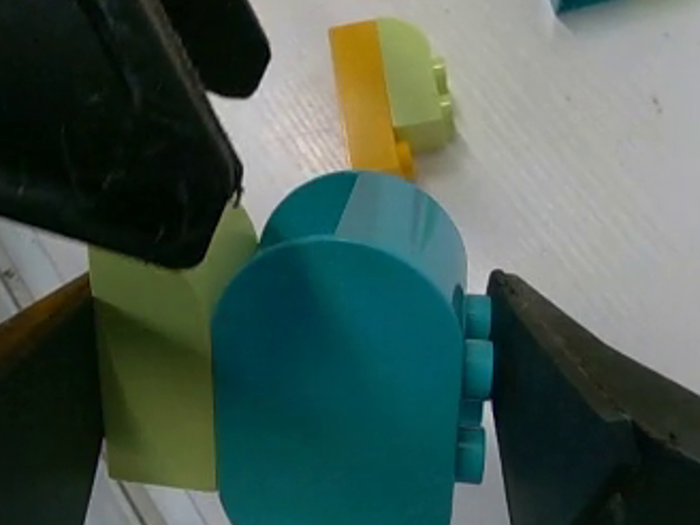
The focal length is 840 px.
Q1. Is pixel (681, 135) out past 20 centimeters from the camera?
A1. yes

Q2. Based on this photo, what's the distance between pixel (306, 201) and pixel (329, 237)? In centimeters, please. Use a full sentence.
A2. Measured point to point, pixel (306, 201) and pixel (329, 237) are 1.8 centimeters apart.

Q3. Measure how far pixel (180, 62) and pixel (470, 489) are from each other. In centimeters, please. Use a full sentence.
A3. The direct distance between pixel (180, 62) and pixel (470, 489) works out to 26.2 centimeters.

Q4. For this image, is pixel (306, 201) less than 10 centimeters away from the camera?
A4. no

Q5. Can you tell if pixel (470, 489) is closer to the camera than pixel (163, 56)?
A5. no

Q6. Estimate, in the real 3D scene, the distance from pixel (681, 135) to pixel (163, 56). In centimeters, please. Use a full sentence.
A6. The estimated distance from pixel (163, 56) to pixel (681, 135) is 29.4 centimeters.

